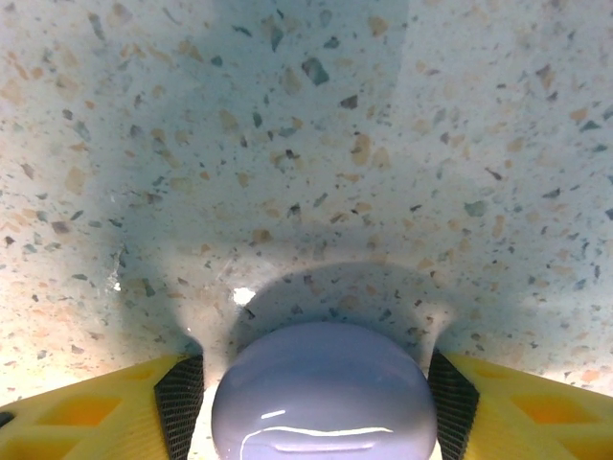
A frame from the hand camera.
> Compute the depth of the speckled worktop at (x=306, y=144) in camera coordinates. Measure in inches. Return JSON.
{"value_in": 2.7}
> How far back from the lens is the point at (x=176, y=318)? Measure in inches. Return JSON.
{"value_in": 3.4}
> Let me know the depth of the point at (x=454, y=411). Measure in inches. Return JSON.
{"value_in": 3.1}
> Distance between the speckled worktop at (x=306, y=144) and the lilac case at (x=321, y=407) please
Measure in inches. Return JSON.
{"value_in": 2.0}
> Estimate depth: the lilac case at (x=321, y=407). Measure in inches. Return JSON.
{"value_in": 2.8}
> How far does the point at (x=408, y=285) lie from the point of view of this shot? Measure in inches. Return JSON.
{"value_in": 3.2}
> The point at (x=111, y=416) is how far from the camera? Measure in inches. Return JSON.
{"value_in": 2.4}
